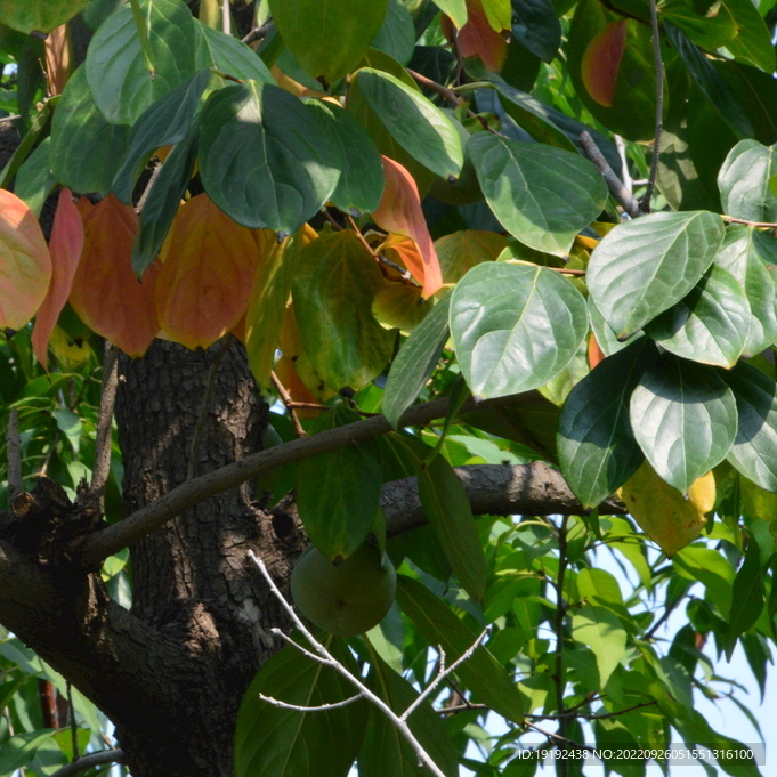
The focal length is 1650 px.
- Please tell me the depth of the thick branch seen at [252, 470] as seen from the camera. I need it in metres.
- 1.06 m.
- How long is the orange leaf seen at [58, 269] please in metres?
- 0.11 m.
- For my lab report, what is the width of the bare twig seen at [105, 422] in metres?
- 0.01 m.
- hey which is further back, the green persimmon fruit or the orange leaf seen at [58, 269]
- The green persimmon fruit.
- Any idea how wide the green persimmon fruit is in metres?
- 0.07 m.
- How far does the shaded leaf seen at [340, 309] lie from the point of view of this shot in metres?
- 1.05 m.
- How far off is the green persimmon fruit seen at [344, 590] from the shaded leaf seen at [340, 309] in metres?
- 0.22 m.
